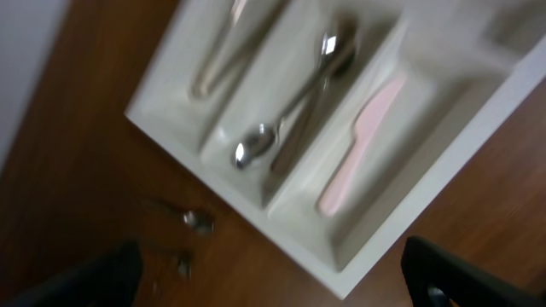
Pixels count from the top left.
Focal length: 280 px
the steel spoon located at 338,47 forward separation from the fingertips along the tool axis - 25.9 cm
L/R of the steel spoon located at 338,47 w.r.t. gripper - right
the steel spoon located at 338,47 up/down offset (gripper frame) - 4.4 cm up
